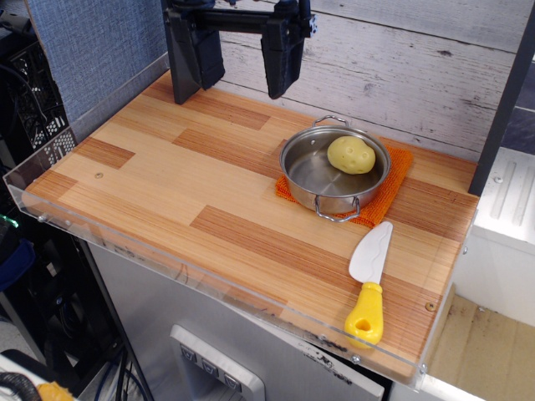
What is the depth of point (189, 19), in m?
0.30
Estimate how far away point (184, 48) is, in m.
0.32
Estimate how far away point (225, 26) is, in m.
0.30
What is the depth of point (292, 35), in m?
0.29
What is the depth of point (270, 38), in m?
0.28
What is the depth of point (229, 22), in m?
0.30
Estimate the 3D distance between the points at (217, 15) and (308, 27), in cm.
5.8
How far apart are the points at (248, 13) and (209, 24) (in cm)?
2.7
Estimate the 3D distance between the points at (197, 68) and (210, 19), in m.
0.03
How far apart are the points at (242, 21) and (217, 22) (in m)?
0.02
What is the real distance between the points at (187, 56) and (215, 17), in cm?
3.2
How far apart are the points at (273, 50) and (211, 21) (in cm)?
4.7
